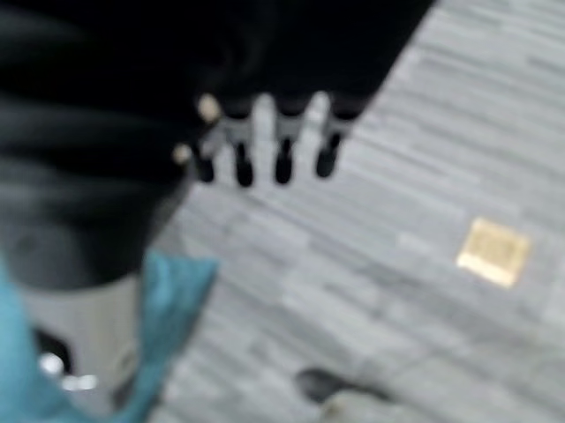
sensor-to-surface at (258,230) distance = 672mm
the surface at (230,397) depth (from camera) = 555mm
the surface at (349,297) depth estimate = 602mm
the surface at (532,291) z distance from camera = 568mm
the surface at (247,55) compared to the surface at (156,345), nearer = the surface at (247,55)
